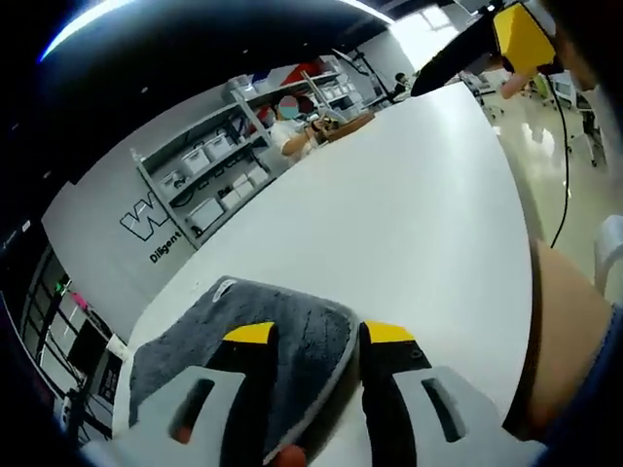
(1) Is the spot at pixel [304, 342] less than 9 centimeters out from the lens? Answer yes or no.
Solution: no
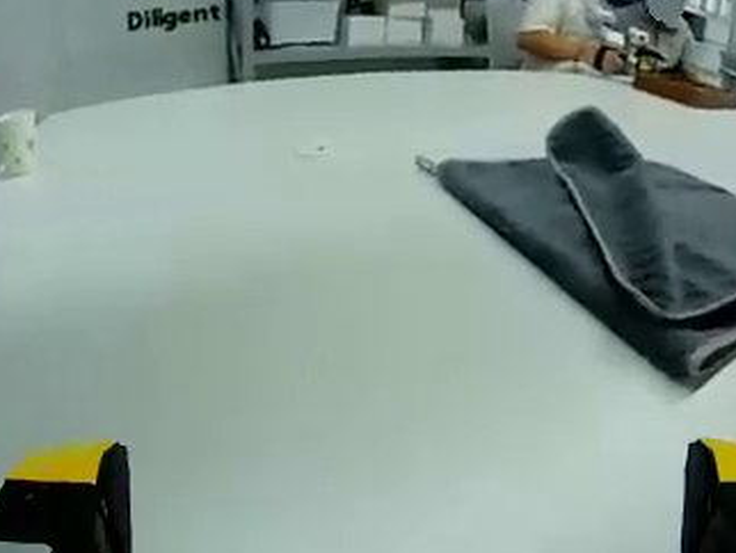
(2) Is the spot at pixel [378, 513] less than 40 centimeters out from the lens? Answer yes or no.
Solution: yes
